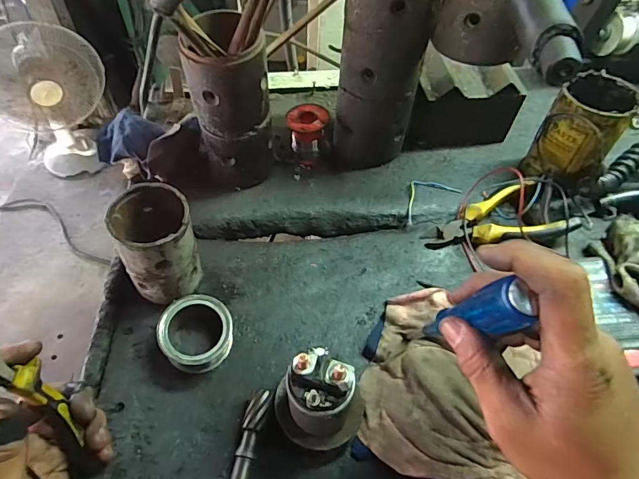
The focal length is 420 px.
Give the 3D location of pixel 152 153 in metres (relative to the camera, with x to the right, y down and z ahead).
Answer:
(-0.190, -0.097, 0.470)

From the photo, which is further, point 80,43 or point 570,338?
point 80,43

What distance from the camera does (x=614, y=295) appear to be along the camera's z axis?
0.426m

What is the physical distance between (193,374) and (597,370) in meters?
0.310

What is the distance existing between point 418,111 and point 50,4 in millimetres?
1694

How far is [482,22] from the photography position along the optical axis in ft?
1.256

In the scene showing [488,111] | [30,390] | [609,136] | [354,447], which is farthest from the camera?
[488,111]

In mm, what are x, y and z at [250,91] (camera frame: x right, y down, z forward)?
(-68, -143, 409)

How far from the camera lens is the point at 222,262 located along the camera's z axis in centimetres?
45.0

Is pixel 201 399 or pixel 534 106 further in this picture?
pixel 534 106

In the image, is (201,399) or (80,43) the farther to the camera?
(80,43)

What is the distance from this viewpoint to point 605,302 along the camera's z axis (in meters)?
0.421

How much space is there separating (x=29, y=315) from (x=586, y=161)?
1.613 metres

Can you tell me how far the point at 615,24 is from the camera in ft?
1.942

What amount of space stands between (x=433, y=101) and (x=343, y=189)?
0.148 meters

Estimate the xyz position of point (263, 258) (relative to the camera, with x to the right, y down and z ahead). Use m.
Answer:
(-0.062, 0.021, 0.460)

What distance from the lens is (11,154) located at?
7.471 feet

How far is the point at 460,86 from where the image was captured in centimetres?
52.1

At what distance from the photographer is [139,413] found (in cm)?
35.6

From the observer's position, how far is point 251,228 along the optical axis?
0.500 metres

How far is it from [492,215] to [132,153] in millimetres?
429

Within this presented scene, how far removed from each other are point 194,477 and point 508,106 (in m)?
0.523

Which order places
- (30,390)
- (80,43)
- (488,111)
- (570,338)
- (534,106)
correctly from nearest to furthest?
(570,338)
(30,390)
(488,111)
(534,106)
(80,43)
